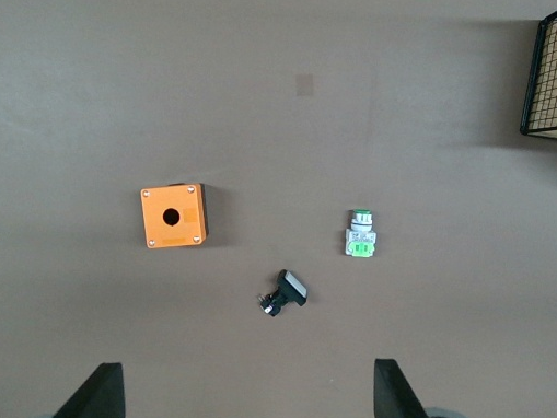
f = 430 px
Query: The surface at [384, 304] is how far from the surface at [325, 215]? In m, please.
Result: 0.159 meters
Query: The surface at [464, 398] is how far from the surface at [155, 336]? In m, please.
Result: 0.473 meters
Query: The surface at [200, 141] is how far from the surface at [517, 122]? In m, please.
Result: 0.445 meters
